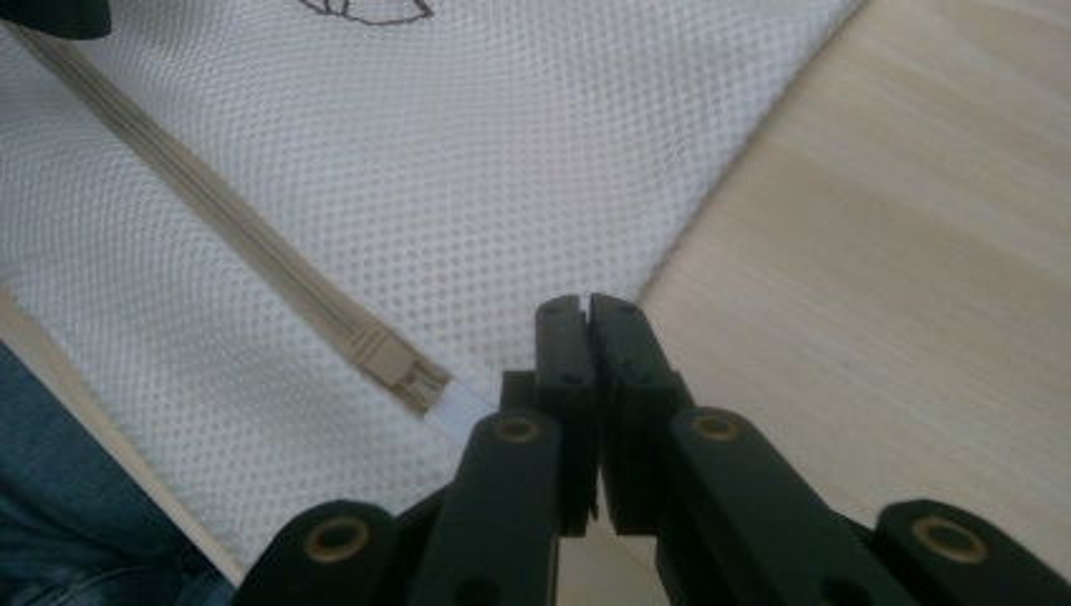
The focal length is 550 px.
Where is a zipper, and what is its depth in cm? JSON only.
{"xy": [362, 339], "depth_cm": 15.9}
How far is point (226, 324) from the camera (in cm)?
16.5
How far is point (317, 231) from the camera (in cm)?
17.1
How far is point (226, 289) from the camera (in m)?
0.17
